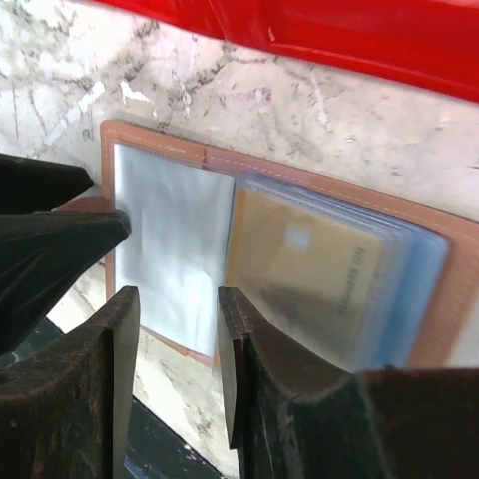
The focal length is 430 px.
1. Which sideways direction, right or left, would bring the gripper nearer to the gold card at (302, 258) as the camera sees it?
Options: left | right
right
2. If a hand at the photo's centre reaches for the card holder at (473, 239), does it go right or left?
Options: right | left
right
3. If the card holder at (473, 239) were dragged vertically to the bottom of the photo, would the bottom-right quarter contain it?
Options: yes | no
yes
